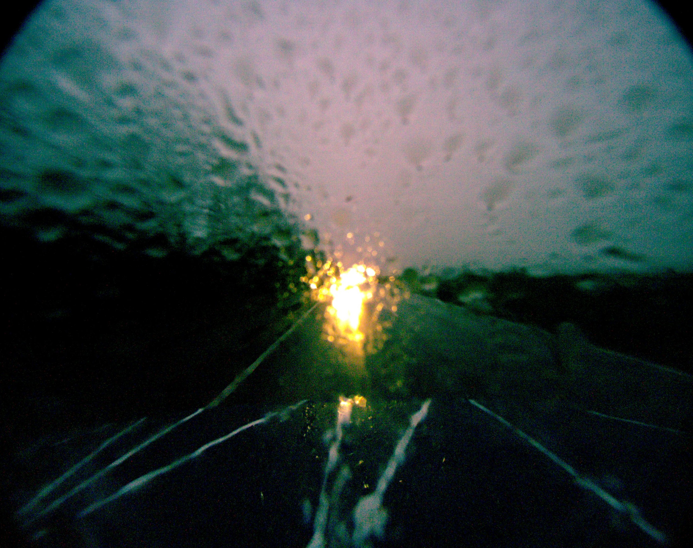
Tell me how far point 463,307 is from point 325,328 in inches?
326

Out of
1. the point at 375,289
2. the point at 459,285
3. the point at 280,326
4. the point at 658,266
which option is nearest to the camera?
the point at 658,266

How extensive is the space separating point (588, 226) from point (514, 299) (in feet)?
88.7

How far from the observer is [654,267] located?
1.60 meters

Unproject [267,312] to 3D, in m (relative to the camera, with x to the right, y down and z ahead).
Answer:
(-4.31, 1.89, 12.98)

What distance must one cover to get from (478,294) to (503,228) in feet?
102

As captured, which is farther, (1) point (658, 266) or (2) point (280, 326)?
(2) point (280, 326)

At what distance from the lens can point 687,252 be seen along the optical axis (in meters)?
1.53

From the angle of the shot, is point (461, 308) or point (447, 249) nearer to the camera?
point (447, 249)

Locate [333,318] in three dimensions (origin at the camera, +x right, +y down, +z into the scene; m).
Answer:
(-0.54, 1.58, 9.24)

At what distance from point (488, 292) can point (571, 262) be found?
33692 millimetres

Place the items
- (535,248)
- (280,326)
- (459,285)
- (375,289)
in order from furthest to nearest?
(459,285) → (375,289) → (280,326) → (535,248)

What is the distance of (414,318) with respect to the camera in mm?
9031

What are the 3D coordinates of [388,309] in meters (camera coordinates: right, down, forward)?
(1.82, 1.51, 11.03)

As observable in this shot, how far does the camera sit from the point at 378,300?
1478cm

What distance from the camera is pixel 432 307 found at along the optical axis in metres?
12.3

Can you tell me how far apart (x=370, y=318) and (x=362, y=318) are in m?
0.34

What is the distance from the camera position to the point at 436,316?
9.40m

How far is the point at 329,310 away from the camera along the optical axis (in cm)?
1129

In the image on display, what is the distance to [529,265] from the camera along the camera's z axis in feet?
7.20

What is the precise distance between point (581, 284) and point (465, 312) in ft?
154

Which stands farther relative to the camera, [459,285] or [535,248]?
[459,285]

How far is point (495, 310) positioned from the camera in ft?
37.1
